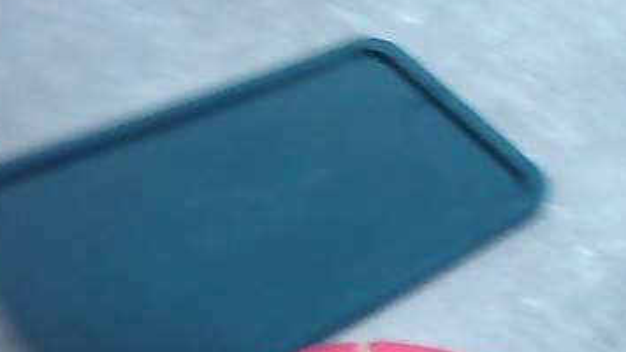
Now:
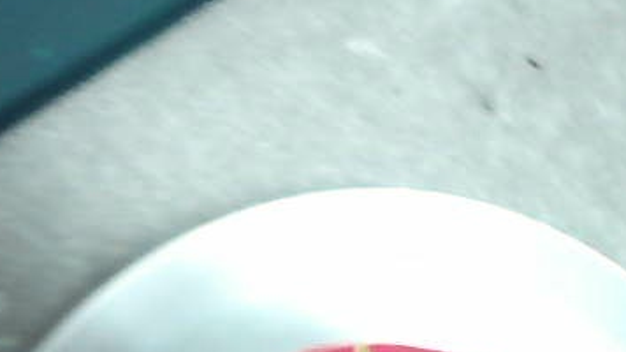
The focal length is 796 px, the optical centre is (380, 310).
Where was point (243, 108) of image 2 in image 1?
[462, 333]
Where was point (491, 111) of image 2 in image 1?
[613, 347]
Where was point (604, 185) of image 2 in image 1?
out of view
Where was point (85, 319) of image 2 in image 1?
out of view
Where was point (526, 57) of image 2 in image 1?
out of view
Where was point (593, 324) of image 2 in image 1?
out of view
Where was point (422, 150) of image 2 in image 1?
out of view
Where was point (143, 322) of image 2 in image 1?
out of view
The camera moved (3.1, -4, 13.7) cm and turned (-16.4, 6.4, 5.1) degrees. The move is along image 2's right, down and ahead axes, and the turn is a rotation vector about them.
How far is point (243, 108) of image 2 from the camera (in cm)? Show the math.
Match in image 1: (462, 333)
Lens distortion: small
Without the rotation = (462, 333) rotated by (16.4, -6.4, -5.1) degrees = (365, 97)
Shift in x = 365 - 243 = 122 px
Pixels from centre = 365 - 380 = -15 px
Depth = (focal length · move right - pixels from centre · move ahead) / shift = (796 · 3.1 - (-15) · 13.7) / 122 = (2467.6 - (-205.5)) / 122 = 2673.1 / 122 = 21.9 cm
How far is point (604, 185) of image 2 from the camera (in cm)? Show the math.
Match in image 1: out of view, so can't triangulate
Depth ≈ 23.7 cm
